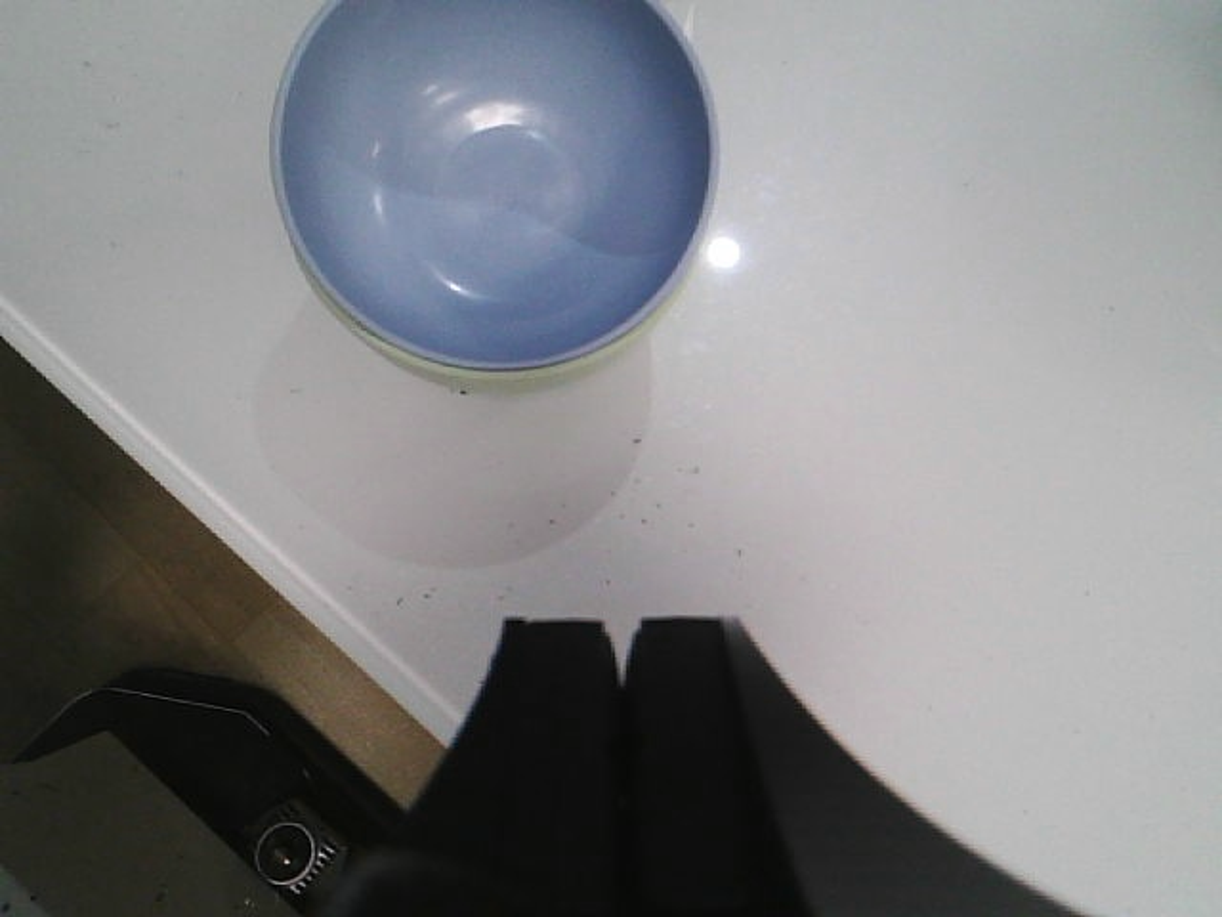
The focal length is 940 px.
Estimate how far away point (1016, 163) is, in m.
0.390
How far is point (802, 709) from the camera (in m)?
0.092
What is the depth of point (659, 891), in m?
0.074
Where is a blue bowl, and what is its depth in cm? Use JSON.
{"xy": [493, 163], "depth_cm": 34.2}
